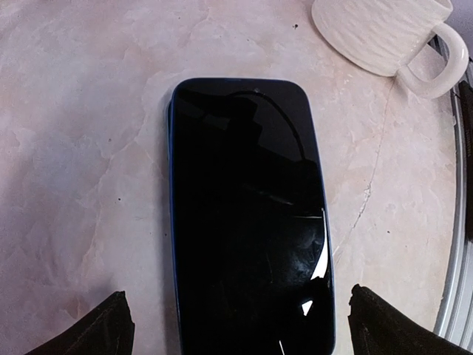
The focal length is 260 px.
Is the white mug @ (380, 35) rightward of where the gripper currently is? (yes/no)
yes
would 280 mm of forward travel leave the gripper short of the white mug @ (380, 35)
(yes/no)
no
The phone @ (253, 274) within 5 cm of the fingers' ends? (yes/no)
yes
